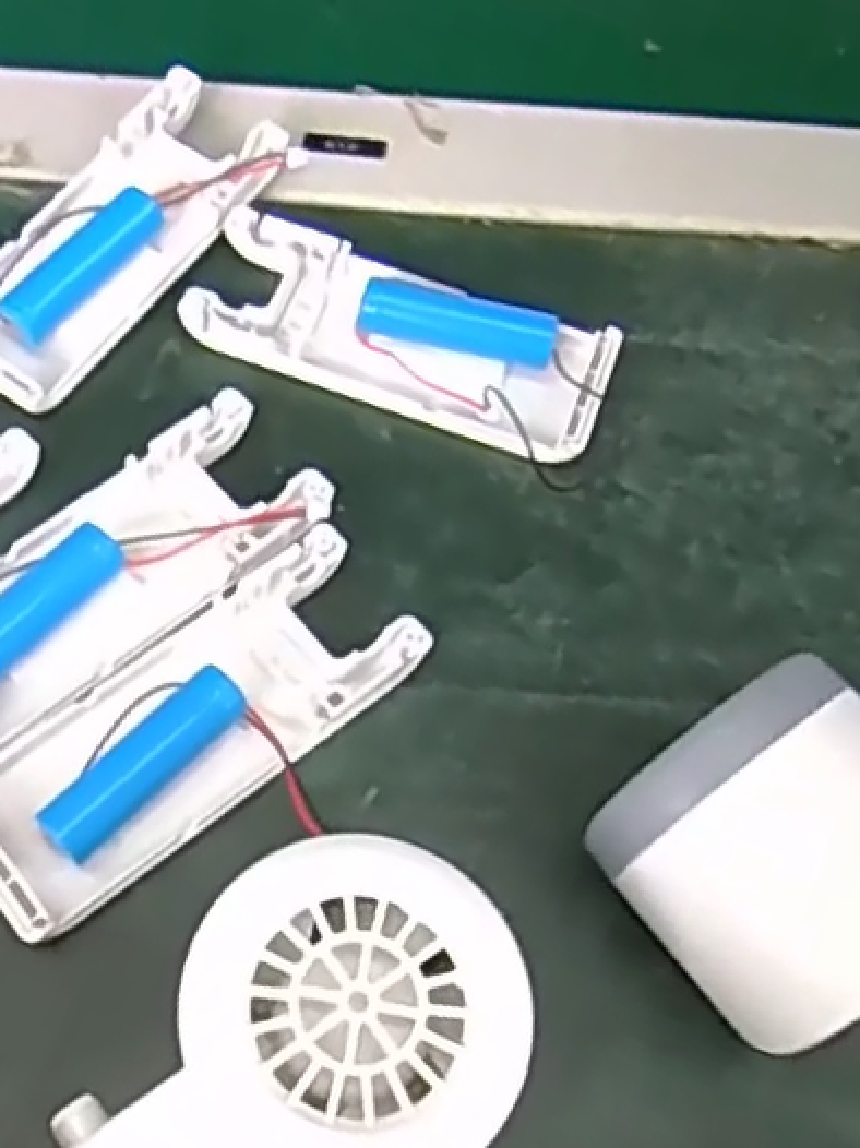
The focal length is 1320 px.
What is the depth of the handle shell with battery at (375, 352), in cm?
33.4
